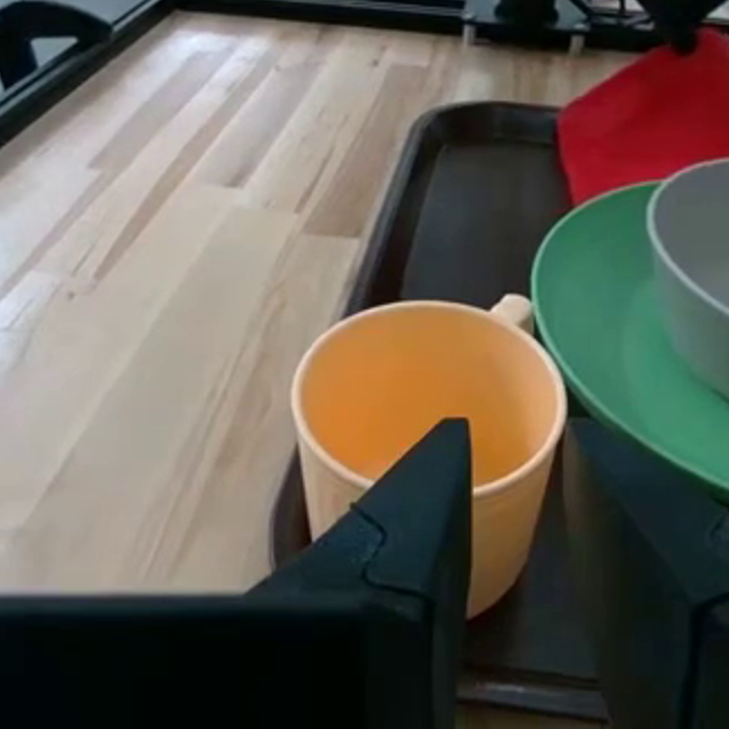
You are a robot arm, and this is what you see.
the cup near 418,362 left/right of gripper: Left
the cup near 418,362 along-axis distance ahead of gripper: 6 in
